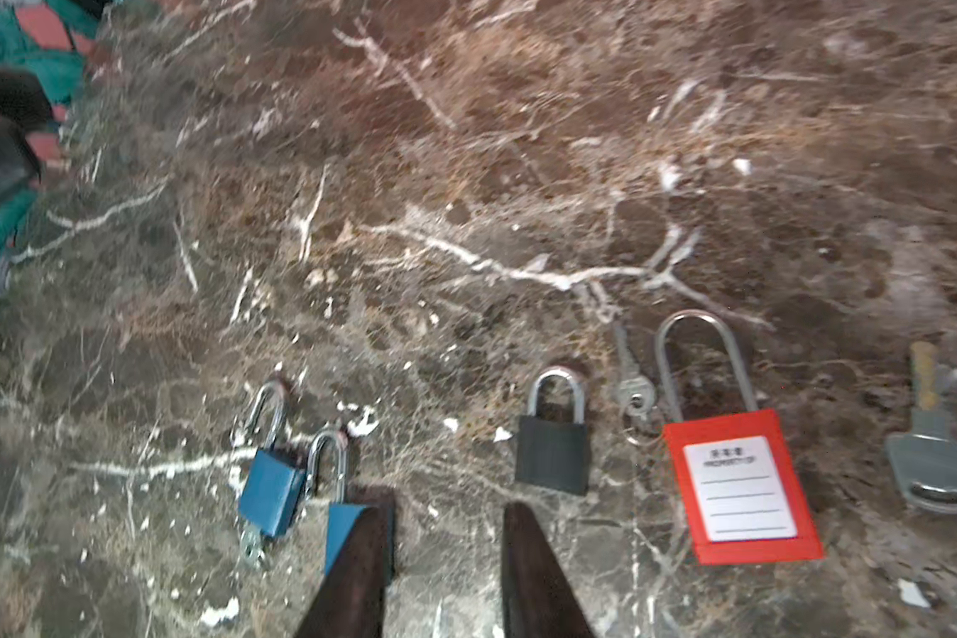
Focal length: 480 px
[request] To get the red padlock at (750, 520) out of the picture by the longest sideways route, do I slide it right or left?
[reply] left
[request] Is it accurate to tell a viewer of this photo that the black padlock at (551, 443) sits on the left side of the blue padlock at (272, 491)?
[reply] no
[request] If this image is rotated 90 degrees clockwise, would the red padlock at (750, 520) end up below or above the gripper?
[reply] below
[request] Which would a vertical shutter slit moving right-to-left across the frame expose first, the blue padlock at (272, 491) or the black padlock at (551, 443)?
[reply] the black padlock
